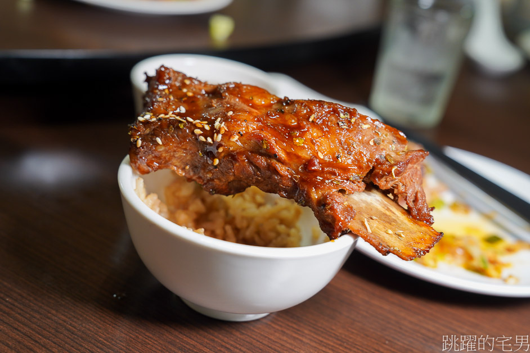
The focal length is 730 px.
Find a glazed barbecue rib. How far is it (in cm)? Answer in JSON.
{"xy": [289, 156], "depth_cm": 34.9}
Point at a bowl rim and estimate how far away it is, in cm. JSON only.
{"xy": [214, 242], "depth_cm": 32.7}
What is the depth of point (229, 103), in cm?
37.0
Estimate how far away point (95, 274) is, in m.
0.405
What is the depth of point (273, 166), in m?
0.345
